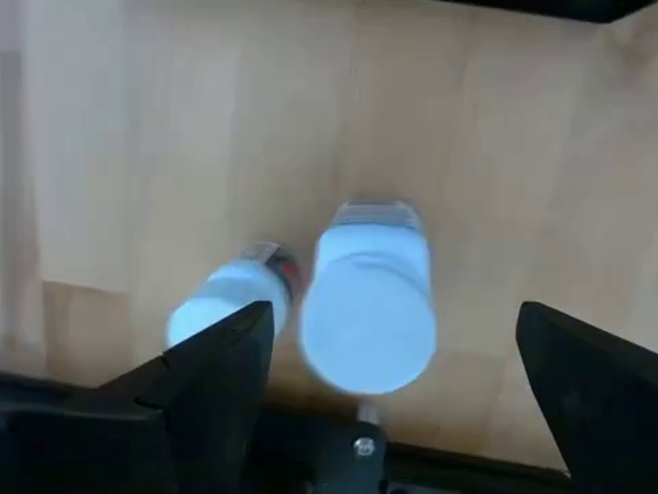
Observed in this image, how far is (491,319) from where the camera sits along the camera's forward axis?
20.8 centimetres

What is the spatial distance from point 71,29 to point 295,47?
0.097 metres

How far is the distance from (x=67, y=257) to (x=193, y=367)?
187 mm

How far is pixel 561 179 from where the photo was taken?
0.187m

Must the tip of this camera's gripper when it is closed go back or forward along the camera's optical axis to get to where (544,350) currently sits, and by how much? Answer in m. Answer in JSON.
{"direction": "back", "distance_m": 0.017}

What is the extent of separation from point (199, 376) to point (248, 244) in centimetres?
14.3

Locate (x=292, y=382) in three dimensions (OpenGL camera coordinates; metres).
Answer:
(-0.018, -0.070, -0.229)

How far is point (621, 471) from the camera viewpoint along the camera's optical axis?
0.069 meters

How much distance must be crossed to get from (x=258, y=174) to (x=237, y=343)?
12.7 centimetres

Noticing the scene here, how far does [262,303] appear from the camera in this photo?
0.114 m

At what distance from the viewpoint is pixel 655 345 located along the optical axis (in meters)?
0.201

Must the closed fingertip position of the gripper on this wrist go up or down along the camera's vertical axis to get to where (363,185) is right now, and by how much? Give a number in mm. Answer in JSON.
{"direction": "up", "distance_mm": 47}

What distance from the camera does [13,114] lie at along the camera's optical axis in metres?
0.209

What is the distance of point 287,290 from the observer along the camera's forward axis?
18.9 cm

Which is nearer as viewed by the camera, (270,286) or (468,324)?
(270,286)

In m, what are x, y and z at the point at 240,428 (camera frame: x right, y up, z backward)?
(-0.018, -0.038, -0.093)

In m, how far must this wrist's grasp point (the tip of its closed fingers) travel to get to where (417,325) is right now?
0.015

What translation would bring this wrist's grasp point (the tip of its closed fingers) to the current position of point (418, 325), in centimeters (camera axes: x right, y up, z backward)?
(0.9, -0.2, -1.3)

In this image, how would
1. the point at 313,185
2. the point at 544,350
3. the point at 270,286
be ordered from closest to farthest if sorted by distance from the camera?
1. the point at 544,350
2. the point at 270,286
3. the point at 313,185

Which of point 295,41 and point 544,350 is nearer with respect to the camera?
point 544,350

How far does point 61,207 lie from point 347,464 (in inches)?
7.22

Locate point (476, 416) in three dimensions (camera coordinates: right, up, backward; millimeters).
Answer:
(76, -87, -222)

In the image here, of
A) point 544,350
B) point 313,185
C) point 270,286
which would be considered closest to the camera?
point 544,350

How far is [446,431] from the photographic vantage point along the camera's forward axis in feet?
0.742

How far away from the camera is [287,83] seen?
0.191 metres

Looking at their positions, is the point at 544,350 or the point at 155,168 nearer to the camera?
the point at 544,350

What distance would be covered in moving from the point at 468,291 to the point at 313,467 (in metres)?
0.111
